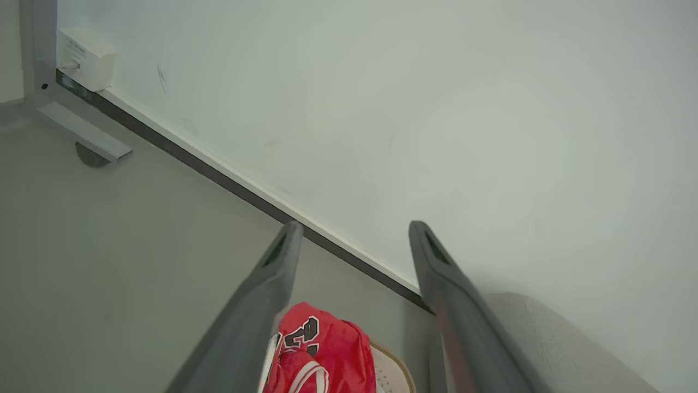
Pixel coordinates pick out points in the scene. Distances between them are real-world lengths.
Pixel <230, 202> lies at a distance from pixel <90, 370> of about 0.421 meters.
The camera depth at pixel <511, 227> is 0.665 meters.
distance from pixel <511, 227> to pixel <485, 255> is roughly 0.109 meters
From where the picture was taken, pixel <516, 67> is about 0.465 meters away.
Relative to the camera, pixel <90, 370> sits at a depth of 0.356 meters.
